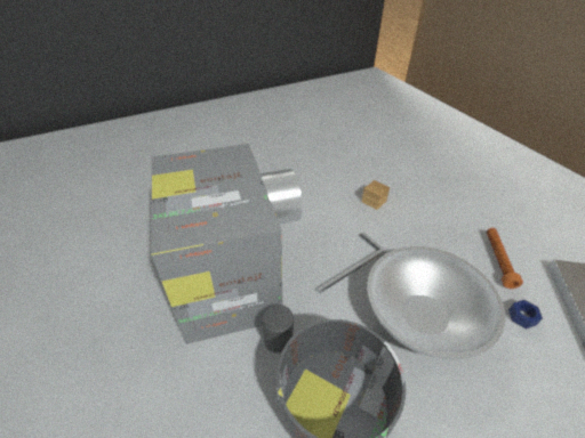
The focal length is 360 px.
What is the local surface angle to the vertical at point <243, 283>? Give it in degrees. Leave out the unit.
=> 0
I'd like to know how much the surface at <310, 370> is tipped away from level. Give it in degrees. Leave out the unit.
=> 0
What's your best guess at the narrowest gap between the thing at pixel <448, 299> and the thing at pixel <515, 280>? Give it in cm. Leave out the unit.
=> 3.3
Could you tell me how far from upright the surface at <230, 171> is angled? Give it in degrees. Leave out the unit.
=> 90
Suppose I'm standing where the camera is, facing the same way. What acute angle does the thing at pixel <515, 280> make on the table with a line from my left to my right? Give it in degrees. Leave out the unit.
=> 83
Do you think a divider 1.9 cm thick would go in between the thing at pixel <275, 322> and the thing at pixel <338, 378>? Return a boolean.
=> false
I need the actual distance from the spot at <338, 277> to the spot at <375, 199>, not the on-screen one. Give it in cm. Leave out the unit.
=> 11.0
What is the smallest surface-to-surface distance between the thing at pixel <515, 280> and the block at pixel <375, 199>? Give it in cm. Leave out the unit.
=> 10.2
